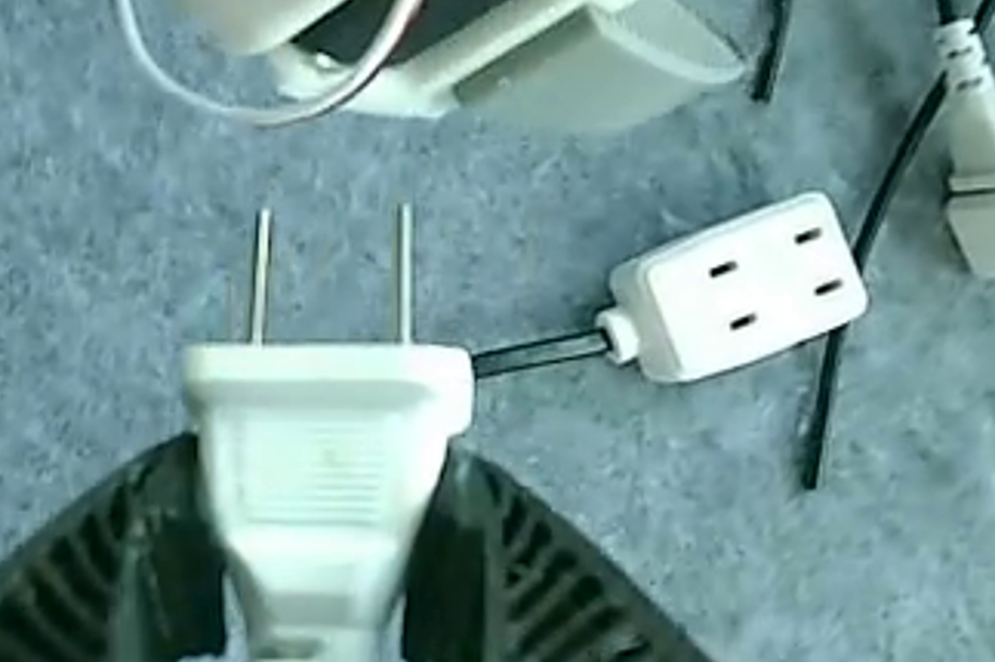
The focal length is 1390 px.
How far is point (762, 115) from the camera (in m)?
0.319
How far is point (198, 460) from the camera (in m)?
0.123
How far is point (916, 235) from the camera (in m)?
0.325
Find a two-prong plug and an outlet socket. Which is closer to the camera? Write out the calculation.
Two-prong plug: at (318, 426), depth ≈ 12.1 cm
Outlet socket: at (737, 287), depth ≈ 28.9 cm
Depths: 12.1 < 28.9
Closer: two-prong plug
